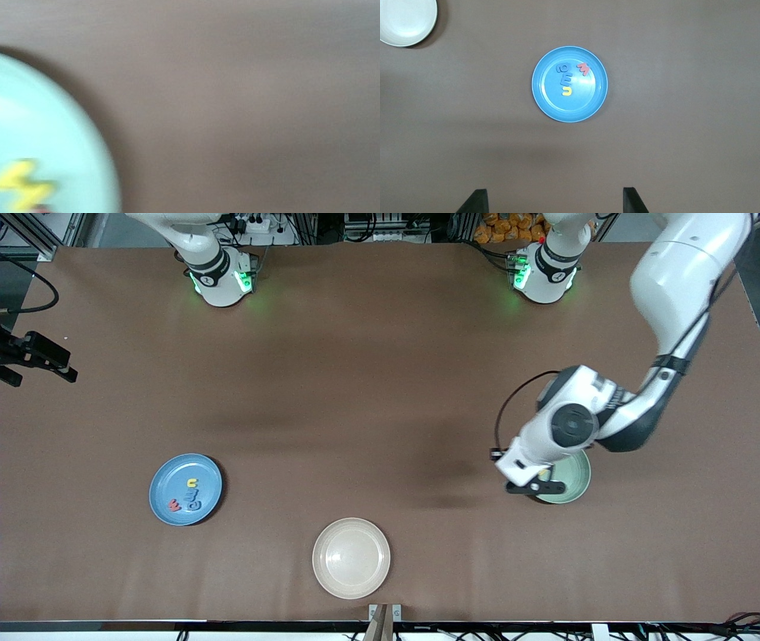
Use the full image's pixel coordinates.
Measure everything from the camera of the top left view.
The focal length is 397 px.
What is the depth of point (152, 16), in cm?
25.1
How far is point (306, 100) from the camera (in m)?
0.26
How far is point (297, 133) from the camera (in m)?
0.27
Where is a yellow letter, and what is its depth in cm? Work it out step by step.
Pixel: (21, 185)
Endpoints: (5, 166), (40, 204)
Apparent span = √((40 - 5)² + (204 - 166)²) = 52 px
Actual span ≈ 3.6 cm
Depth = focal length · actual span / apparent span = 397 · 3.6 / 52 = 27.5 cm
